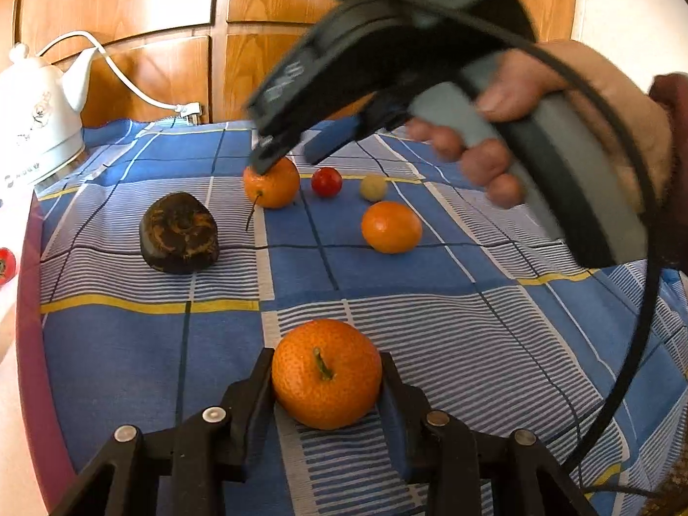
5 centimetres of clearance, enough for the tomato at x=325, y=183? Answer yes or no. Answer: yes
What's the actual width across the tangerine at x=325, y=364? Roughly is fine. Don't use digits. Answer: four centimetres
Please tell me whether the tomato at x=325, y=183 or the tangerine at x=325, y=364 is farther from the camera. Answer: the tomato
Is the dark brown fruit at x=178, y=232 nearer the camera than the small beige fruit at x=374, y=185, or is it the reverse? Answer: the dark brown fruit
